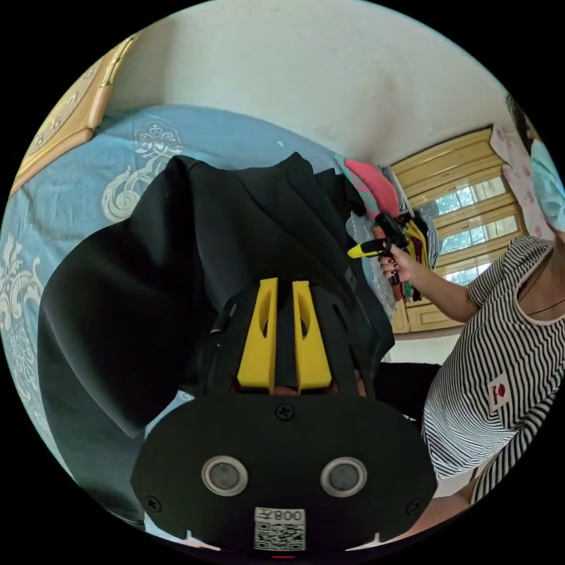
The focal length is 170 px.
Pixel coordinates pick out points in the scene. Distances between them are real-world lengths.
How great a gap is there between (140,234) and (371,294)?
63.6 centimetres

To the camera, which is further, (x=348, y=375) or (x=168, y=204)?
(x=168, y=204)

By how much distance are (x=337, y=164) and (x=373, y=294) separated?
697mm

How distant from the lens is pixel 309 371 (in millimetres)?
65

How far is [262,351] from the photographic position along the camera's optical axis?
0.073 m

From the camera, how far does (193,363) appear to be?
0.547 ft

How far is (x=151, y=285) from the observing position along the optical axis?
156 mm

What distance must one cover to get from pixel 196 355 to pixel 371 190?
95.8cm

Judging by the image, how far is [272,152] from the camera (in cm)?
38.3

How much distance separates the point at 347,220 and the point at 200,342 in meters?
0.653

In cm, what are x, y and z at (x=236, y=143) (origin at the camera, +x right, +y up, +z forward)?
(-11.7, 35.8, 31.0)

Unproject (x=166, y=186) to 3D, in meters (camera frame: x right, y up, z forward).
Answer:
(-0.149, 0.127, 0.153)

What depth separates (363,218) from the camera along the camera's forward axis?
748 millimetres

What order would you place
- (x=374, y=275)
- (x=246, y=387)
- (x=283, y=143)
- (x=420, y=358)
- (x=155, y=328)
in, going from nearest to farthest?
1. (x=246, y=387)
2. (x=155, y=328)
3. (x=283, y=143)
4. (x=374, y=275)
5. (x=420, y=358)

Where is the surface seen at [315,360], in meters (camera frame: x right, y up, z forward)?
(0.014, -0.033, 0.069)

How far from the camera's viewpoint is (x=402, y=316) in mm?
1655

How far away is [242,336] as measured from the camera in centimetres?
7.9

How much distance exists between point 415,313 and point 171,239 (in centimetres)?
222.7

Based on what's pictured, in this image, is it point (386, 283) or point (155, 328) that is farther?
point (386, 283)

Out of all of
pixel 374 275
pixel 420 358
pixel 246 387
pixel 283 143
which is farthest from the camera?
pixel 420 358

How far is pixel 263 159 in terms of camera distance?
0.356 metres

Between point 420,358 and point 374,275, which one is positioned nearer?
point 374,275

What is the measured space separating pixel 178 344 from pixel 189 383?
54 millimetres
